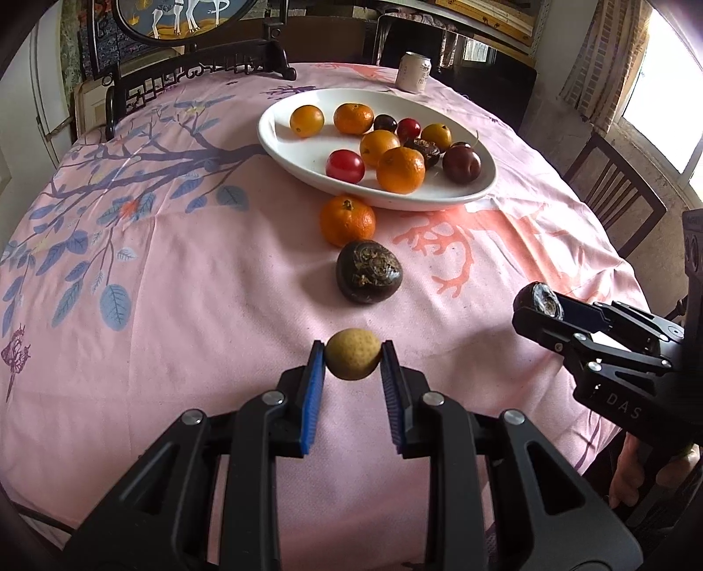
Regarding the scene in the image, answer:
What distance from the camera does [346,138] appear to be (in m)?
0.27

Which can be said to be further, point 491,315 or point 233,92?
point 233,92

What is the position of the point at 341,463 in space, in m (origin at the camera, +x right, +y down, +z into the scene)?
(-0.005, 0.090, 0.109)

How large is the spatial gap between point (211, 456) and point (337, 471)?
7.0 centimetres

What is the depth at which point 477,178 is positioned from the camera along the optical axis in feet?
0.80

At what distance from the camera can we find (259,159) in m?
0.24

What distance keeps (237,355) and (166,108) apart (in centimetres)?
46.5

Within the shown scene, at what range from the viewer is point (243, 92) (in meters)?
0.36

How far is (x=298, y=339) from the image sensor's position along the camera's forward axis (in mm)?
147

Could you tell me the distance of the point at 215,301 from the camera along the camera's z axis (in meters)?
0.15

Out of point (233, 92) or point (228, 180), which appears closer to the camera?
point (228, 180)

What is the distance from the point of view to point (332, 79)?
0.45 meters

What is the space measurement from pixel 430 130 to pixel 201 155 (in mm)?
252

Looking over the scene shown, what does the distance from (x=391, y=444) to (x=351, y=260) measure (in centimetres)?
10.5

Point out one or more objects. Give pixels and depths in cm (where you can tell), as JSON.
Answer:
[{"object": "screen", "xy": [184, 17]}, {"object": "bowl", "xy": [281, 136], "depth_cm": 24.6}, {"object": "can", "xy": [413, 73], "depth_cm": 42.5}, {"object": "bench", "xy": [184, 281], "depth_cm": 15.5}]

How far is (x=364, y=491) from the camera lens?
10.1 centimetres

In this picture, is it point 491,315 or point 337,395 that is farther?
point 491,315

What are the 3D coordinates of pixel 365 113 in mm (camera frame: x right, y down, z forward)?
(15, -181, 256)
